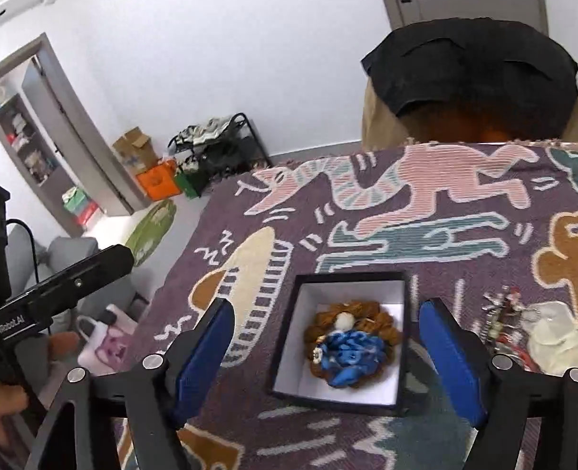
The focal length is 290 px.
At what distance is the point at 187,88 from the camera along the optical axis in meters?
1.777

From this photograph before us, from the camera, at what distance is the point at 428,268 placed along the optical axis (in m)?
0.284

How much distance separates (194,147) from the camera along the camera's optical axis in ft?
6.123

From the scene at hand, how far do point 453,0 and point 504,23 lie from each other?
36.74 inches

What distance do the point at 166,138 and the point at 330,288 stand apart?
234.7 centimetres

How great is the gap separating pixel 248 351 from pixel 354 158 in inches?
12.36

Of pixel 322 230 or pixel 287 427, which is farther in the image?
pixel 322 230

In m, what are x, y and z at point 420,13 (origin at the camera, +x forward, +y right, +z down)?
(1.034, 0.613, -1.105)

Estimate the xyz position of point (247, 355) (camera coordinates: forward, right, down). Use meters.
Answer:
(0.303, -0.048, 0.132)

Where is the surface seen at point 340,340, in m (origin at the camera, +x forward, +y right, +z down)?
(0.250, 0.044, 0.096)

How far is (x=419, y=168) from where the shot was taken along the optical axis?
0.375 metres

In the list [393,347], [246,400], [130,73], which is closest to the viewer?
[393,347]

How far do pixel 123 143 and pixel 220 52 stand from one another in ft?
4.209

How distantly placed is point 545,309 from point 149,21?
2284 mm

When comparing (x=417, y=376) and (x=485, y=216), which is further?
(x=485, y=216)

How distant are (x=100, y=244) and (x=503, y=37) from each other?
3331mm

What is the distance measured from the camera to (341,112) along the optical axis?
1.637m

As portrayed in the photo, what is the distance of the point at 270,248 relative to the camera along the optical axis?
15.95 inches

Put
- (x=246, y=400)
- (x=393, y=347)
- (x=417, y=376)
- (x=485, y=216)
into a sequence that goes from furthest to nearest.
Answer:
(x=485, y=216), (x=246, y=400), (x=393, y=347), (x=417, y=376)

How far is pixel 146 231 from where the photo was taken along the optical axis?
229.9cm

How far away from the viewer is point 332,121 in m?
1.704

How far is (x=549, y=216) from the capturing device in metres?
0.244

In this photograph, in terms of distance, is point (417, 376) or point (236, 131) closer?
point (417, 376)
